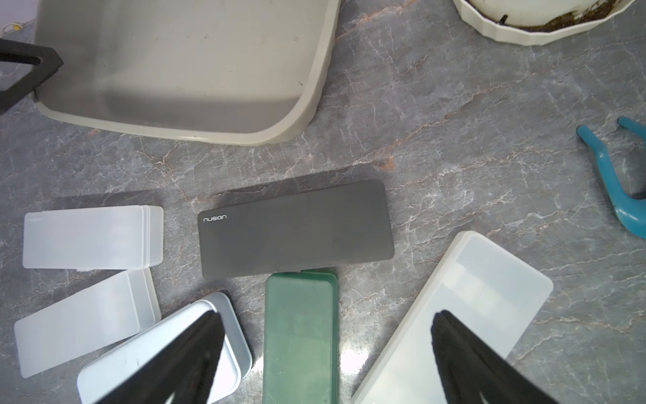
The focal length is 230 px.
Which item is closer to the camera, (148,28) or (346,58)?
(346,58)

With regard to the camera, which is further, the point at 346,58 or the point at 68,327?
the point at 68,327

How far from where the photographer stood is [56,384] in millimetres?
298

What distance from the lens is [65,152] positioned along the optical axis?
1.026ft

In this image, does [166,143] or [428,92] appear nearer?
[428,92]

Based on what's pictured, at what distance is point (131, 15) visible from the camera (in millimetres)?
294

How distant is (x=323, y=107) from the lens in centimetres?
24.2

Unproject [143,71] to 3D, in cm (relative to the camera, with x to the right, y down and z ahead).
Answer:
(-22.9, -14.8, 28.6)

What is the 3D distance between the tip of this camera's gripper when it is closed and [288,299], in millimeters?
131

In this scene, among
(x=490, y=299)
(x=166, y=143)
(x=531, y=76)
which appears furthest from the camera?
(x=166, y=143)

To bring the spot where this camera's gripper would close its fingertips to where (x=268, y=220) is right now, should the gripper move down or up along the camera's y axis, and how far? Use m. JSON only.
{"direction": "up", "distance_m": 0.029}

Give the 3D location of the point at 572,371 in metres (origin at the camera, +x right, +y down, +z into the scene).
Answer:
(0.204, 0.134, 0.186)

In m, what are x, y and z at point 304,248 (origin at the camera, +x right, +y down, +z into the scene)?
(-0.019, 0.045, 0.213)

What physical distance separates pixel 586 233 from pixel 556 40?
159mm

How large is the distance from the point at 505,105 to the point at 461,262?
0.460ft

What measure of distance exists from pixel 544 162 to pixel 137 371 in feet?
0.949

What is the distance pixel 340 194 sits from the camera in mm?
208

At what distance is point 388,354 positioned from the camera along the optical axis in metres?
0.215

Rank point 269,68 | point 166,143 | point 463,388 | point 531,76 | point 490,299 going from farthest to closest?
point 166,143, point 269,68, point 531,76, point 490,299, point 463,388

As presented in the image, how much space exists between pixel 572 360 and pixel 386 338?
0.148m

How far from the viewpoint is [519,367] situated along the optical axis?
0.637ft

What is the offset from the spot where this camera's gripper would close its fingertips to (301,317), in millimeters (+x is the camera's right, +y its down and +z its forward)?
(-22, 55, 118)

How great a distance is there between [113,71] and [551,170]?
1.651 feet

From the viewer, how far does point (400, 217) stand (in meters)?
0.220

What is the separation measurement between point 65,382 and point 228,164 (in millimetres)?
347

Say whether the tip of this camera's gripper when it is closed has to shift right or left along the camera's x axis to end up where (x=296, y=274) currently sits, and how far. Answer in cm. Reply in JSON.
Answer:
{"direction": "left", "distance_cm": 2.7}

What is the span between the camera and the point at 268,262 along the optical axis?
22.0cm
